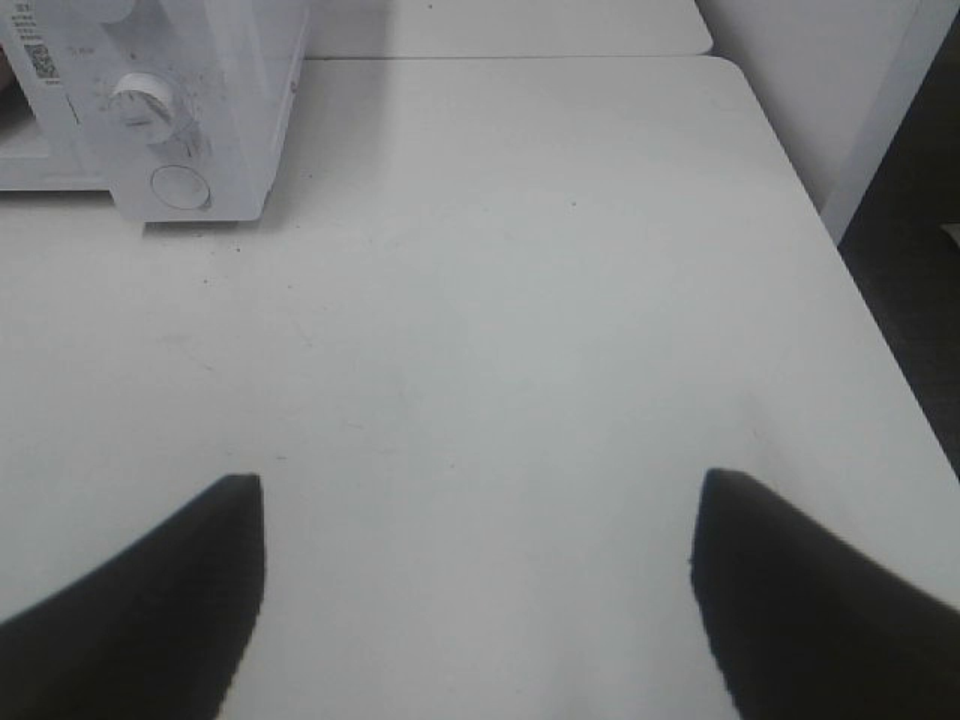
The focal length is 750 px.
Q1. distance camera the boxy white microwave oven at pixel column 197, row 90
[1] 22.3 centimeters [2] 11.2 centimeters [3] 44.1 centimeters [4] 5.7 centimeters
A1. [3] 44.1 centimeters

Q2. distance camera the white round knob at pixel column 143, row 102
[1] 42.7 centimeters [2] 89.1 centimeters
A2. [1] 42.7 centimeters

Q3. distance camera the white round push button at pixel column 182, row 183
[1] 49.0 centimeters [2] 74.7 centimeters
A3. [1] 49.0 centimeters

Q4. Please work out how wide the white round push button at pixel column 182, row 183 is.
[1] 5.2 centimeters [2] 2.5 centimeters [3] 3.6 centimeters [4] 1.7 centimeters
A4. [3] 3.6 centimeters

